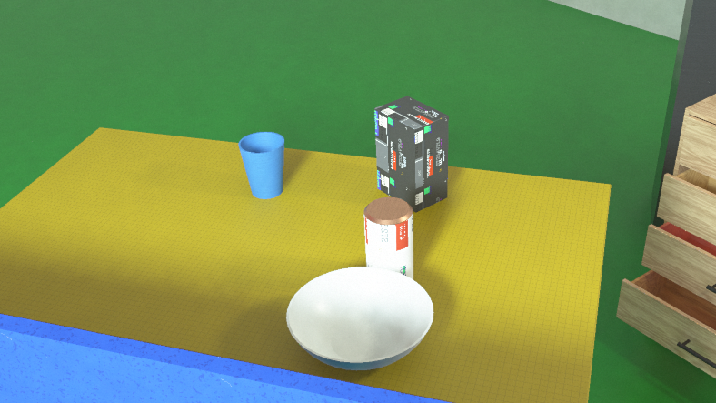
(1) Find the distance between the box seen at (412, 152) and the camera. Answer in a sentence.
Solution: The camera is 1.26 m from the box seen at (412, 152).
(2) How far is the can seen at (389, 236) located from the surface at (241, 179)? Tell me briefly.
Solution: About 0.43 m apart.
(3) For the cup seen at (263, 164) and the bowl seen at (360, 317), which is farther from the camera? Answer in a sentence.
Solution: I think the cup.
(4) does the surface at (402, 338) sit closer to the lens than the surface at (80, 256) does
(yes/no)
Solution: yes
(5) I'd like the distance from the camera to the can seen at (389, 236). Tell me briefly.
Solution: About 1.08 m from the camera.
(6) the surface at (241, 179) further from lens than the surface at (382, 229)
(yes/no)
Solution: yes
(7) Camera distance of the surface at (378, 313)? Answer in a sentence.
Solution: That's 1.09 m.
